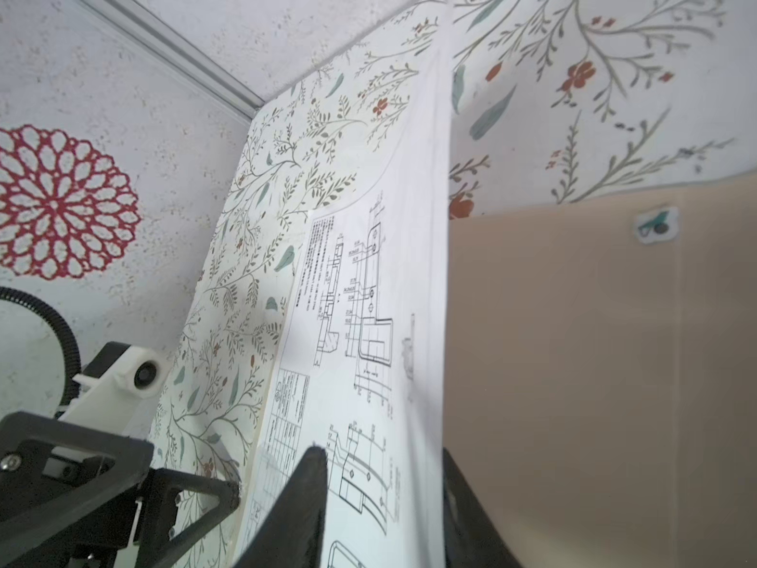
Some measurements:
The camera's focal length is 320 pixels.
In gripper terms, how much left/right and up/down until the tool tip points at the line drawing seen at x=339, y=556?
[a] left: 0.017 metres, down: 0.099 metres
[b] left: 0.017 metres, up: 0.099 metres

a

Quick one: lateral offset from the jaws to the drawing sheet seen at x=355, y=393? (Unit: m)

left: 0.009 metres

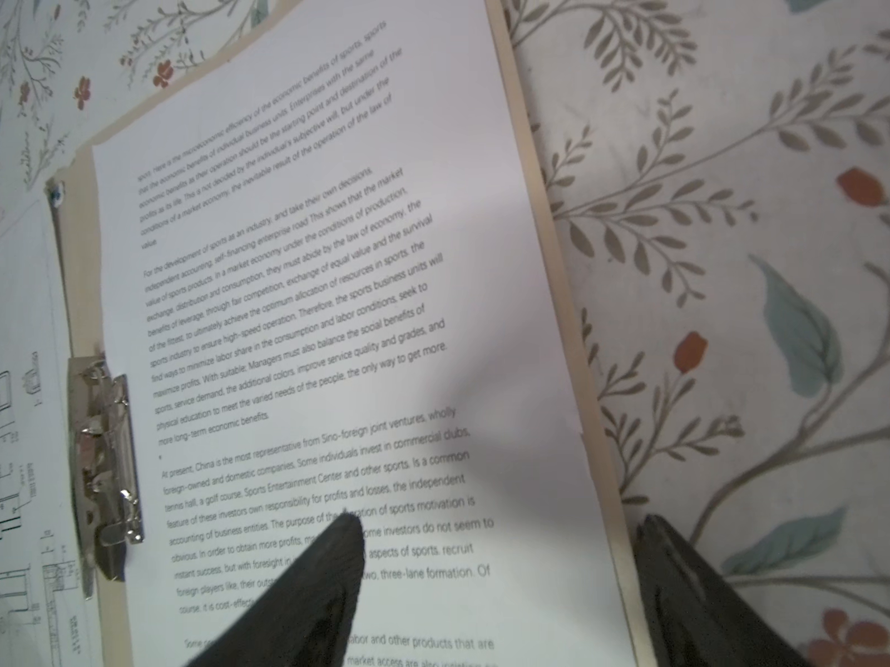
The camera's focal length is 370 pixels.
Quick one: lateral offset from the jaws to the metal clip seen at x=101, y=434?
[a] right: 0.193 metres
[b] left: 0.193 metres

b

